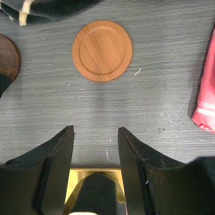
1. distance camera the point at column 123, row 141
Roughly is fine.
about 0.11 m
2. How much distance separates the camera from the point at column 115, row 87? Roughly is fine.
about 0.27 m
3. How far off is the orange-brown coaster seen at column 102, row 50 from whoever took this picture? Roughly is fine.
about 0.26 m
